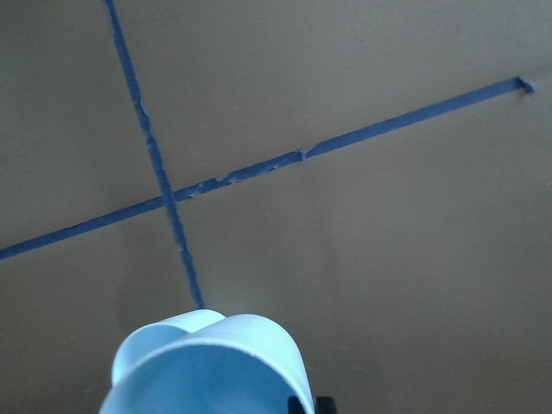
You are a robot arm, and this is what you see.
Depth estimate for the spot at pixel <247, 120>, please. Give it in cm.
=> ~33.9 centimetres
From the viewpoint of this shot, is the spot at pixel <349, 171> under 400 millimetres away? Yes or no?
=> yes
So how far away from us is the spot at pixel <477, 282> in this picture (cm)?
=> ~31.0 centimetres
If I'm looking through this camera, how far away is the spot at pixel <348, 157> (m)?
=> ~0.326 metres
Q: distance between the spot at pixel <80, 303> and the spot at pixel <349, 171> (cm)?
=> ~26.2 centimetres
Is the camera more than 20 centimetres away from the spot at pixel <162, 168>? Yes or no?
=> yes
